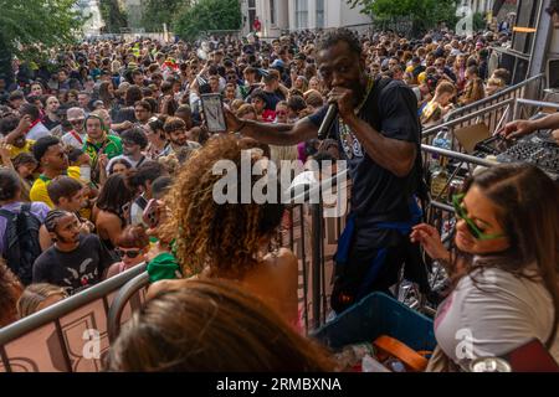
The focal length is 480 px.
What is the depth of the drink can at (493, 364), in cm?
144.1
